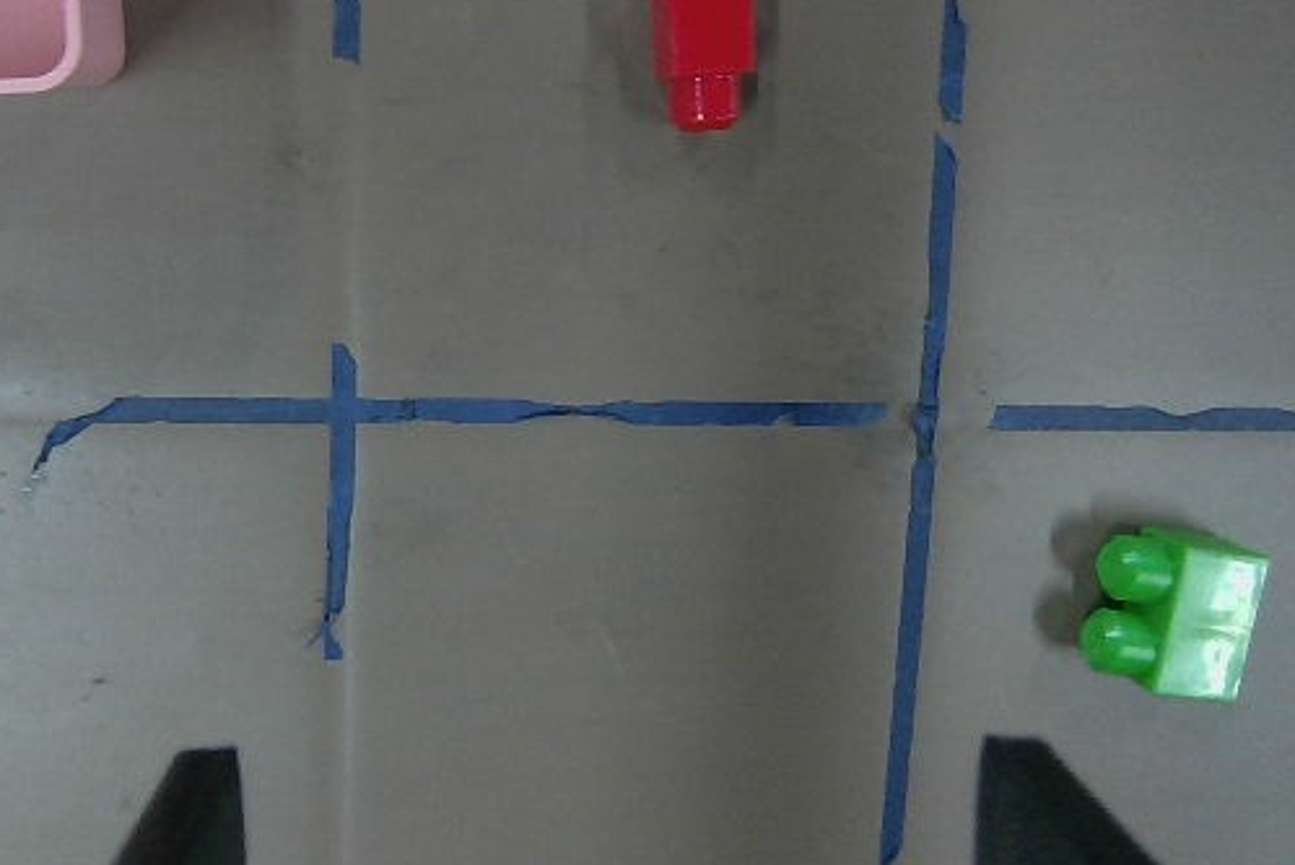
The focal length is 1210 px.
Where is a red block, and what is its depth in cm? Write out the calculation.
Location: (701, 9)
Opposite edges: (658, 52), (754, 47)
Size in the image = √((754 - 658)² + (52 - 47)²) = 96 px
True size ≈ 3.4 cm
Distance = focal length × true size / size in the image = 1210 × 3.4 / 96 = 42.9 cm
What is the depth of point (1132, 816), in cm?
52.9
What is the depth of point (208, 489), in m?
0.471
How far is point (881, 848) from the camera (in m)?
0.519
